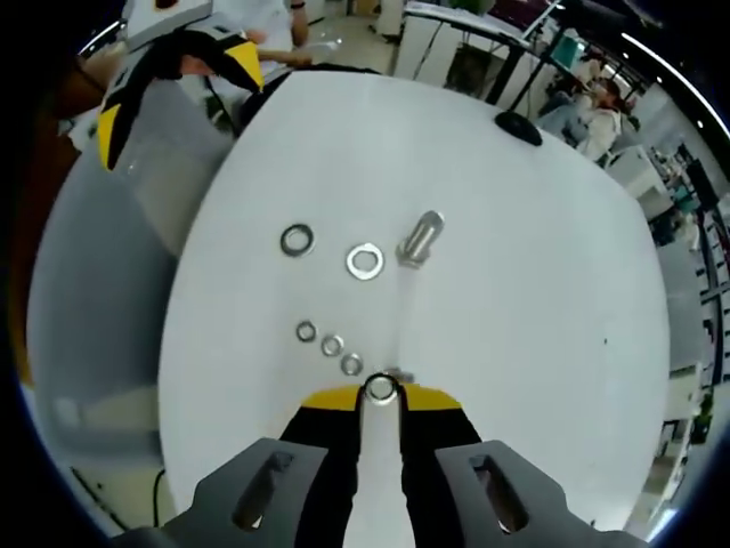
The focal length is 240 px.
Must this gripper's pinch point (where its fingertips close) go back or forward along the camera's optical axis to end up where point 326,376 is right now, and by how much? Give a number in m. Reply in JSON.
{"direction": "forward", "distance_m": 0.066}

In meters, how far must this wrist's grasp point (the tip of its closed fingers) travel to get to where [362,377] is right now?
0.074

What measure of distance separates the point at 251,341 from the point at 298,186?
0.169 meters

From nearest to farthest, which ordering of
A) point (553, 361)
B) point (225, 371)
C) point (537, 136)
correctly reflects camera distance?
point (225, 371), point (553, 361), point (537, 136)

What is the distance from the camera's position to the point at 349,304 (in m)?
0.213

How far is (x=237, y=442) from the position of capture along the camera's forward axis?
0.522 ft

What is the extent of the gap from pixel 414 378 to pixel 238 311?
0.171m

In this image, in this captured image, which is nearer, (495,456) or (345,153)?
(495,456)

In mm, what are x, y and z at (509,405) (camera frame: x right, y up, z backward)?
(142, -132, -198)

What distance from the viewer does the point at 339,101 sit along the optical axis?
0.308 meters

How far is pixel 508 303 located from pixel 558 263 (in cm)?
12.3

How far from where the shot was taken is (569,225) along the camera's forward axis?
0.958 ft

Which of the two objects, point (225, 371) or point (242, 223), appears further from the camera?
point (242, 223)

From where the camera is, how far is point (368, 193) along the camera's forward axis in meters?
0.252

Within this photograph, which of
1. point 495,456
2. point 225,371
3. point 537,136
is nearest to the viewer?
point 495,456

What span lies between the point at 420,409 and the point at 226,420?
18.9 cm

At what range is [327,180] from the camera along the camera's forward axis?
25.2cm

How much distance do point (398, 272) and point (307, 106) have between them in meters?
0.299

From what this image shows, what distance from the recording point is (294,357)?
19.3 cm

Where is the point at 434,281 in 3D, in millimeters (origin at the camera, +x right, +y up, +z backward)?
(59, -2, -229)

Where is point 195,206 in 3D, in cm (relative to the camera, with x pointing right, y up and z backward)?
(-23.0, 9.5, -24.2)

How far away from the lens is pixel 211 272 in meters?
0.205

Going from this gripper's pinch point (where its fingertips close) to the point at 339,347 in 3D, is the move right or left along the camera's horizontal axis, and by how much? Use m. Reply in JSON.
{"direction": "left", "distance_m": 0.033}

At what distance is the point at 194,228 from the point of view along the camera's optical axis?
21.7cm

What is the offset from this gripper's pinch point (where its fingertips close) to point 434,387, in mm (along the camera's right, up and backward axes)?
(51, -36, -73)

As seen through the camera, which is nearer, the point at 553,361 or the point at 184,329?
the point at 184,329

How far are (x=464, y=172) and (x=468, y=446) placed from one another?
0.310m
